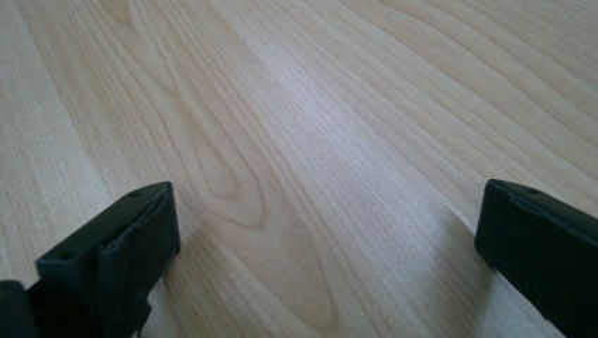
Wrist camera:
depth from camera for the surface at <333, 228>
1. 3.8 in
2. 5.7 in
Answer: 1. 3.8 in
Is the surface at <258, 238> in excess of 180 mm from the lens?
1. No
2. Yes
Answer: 1. No
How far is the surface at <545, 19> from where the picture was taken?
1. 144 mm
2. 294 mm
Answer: 1. 144 mm
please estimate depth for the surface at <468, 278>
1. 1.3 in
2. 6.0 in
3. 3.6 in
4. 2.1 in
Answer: 3. 3.6 in
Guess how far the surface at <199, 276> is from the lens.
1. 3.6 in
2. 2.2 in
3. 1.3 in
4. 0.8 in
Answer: 1. 3.6 in
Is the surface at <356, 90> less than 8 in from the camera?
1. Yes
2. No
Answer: 1. Yes
